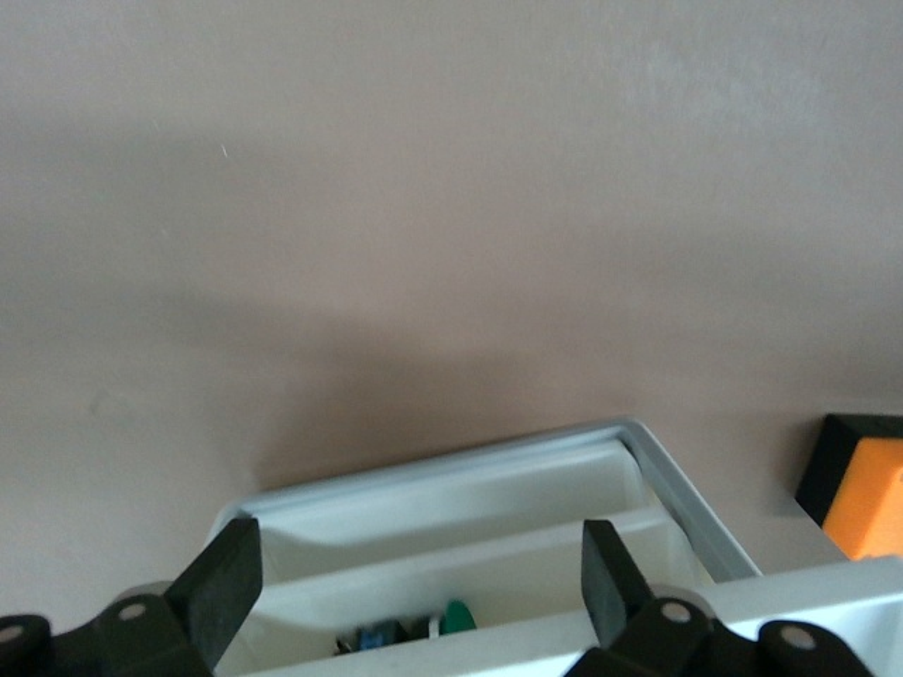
[request] Depth of the drawer located at (480, 557) from the viewer?
[reply] 11.5 inches
[request] Is the drawer located at (480, 557) on the gripper's line, within 1 inch? Reply YES or NO.
[reply] NO
